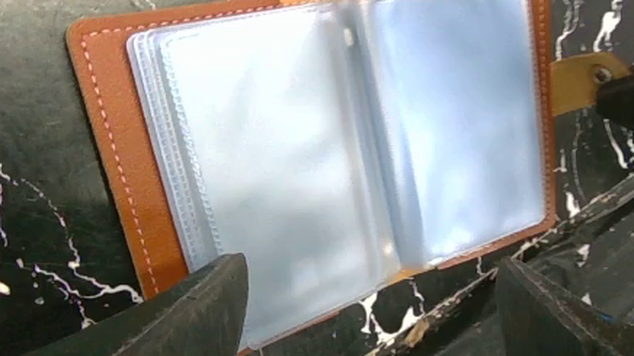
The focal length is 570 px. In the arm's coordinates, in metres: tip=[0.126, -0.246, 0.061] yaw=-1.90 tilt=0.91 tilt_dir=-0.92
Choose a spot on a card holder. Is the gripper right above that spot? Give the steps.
Card holder: at (348, 135)
Where the gripper would land: (300, 243)
Error right in the image ≈ 0.016 m
Error up in the image ≈ 0.033 m
Image right, in the arm's axes = (cos(yaw), sin(yaw)) = (cos(-1.90), sin(-1.90)) = (-0.323, -0.946)
Image up, in the arm's axes = (-sin(yaw), cos(yaw)) = (0.946, -0.323)
Move = error right × image right + error up × image up = 0.016 × (-0.323, -0.946) + 0.033 × (0.946, -0.323) = (0.026, -0.026) m
Target = tip + move = (0.126, -0.246) + (0.026, -0.026) = (0.152, -0.272) m
Length of the move = √(0.026² + (-0.026)²) = 0.037 m
Lined up (within 0.02 m)? 0.037 ≥ 0.02, so no
